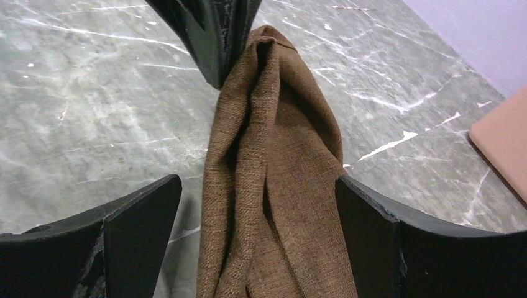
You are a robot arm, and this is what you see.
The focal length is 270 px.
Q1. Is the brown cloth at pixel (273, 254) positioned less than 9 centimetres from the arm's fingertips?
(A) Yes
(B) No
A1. (A)

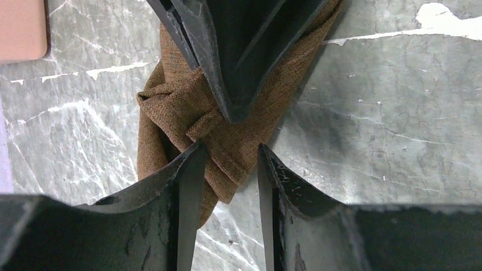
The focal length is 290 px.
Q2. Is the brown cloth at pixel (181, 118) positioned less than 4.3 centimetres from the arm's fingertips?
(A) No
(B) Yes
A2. (B)

